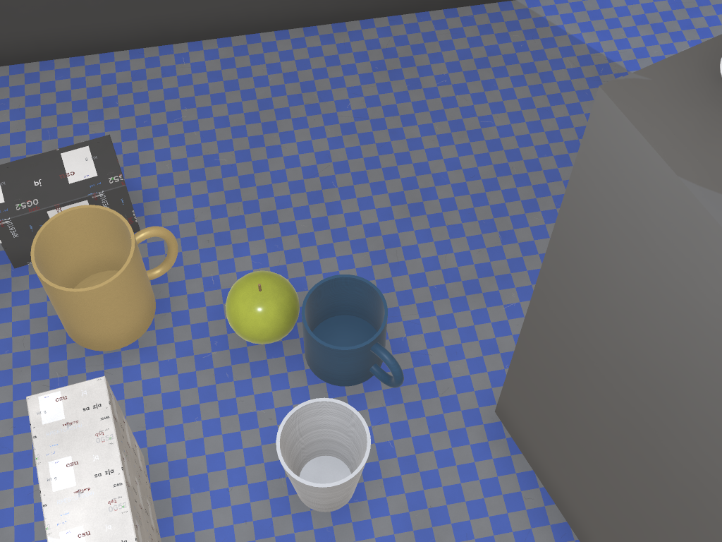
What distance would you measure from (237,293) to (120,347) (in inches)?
5.25

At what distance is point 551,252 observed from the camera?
2.256 feet

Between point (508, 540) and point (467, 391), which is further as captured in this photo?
point (467, 391)

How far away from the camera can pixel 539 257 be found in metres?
1.024

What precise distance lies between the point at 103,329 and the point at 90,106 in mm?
315

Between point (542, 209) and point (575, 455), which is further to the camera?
point (542, 209)

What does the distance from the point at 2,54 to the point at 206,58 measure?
0.236 metres

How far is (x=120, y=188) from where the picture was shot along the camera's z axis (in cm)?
96.5

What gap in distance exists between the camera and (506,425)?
92.1cm

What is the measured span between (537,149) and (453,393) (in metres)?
0.312

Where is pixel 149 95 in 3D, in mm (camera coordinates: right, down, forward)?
(-240, -199, 1130)

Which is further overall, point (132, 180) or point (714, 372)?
point (132, 180)

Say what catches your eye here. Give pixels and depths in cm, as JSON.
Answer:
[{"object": "box", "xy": [58, 191], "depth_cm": 96.0}]

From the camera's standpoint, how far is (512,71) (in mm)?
1156

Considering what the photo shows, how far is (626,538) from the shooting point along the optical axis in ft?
2.547

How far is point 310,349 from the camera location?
915mm

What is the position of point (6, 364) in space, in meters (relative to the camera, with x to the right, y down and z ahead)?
(-0.339, 0.089, 0.954)

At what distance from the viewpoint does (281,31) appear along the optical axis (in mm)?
1184
